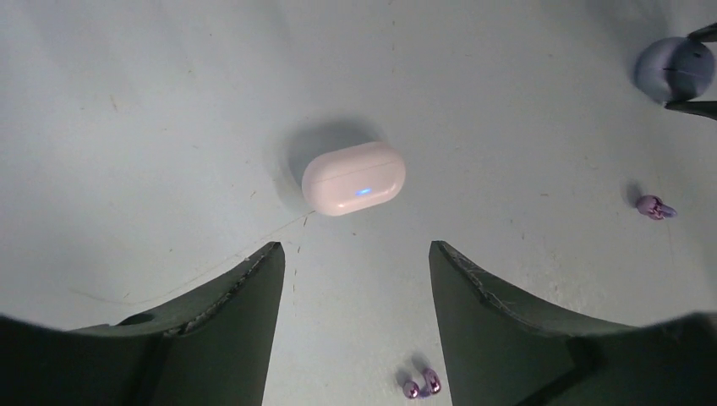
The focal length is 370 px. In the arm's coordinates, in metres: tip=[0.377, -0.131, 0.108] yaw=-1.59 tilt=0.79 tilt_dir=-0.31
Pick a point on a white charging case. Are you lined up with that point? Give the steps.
White charging case: pixel (354, 177)
Going straight down, the gripper lands at: (318, 215)
Error right in the image ≈ 0.019 m
Error up in the image ≈ 0.025 m
Image right, in the arm's axes = (cos(yaw), sin(yaw)) = (cos(-1.59), sin(-1.59)) = (-0.019, -1.000)
Image up, in the arm's axes = (-sin(yaw), cos(yaw)) = (1.000, -0.019)
Move = error right × image right + error up × image up = 0.019 × (-0.019, -1.000) + 0.025 × (1.000, -0.019) = (0.025, -0.019) m
New position = tip + move = (0.377, -0.131) + (0.025, -0.019) = (0.402, -0.150) m
Distance to move = √(0.025² + (-0.019)²) = 0.031 m
Lined up (within 0.02 m)? 0.031 ≥ 0.02, so no
